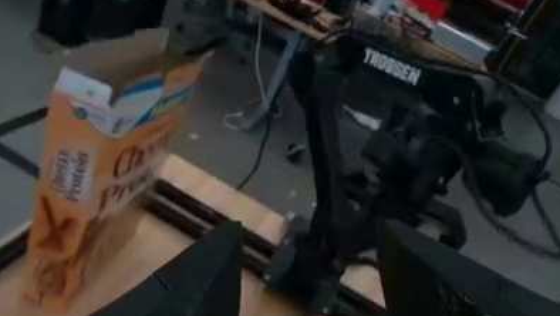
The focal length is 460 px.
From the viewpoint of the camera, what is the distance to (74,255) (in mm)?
523

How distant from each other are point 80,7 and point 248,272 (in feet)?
8.999

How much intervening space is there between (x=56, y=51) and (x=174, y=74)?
8.837 feet

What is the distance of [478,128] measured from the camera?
529 millimetres

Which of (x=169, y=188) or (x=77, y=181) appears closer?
(x=77, y=181)

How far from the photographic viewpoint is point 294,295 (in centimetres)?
75.6

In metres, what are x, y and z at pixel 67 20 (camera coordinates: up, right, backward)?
(0.879, -1.364, -2.930)

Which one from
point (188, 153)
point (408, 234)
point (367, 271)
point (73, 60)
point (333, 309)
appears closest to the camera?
point (408, 234)

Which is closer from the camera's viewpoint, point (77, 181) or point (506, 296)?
point (506, 296)

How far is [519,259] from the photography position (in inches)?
119.94

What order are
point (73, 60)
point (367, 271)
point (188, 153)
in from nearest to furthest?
point (73, 60) → point (367, 271) → point (188, 153)

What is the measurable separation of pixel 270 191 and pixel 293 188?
0.584 ft

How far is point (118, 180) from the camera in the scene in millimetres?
514

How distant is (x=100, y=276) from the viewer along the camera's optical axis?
65.2 cm

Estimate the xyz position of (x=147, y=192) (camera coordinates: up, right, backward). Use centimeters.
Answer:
(-4.9, -18.6, -64.1)

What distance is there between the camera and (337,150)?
0.705 m

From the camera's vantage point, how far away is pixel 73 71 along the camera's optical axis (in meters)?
0.419

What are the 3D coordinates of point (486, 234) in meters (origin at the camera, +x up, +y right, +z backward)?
(-0.524, 1.420, -3.163)

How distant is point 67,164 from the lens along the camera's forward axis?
46.3 centimetres

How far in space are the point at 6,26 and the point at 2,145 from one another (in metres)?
1.231

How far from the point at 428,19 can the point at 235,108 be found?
4.478 ft

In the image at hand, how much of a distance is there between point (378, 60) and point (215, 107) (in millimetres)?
2549

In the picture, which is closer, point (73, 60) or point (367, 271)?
point (73, 60)
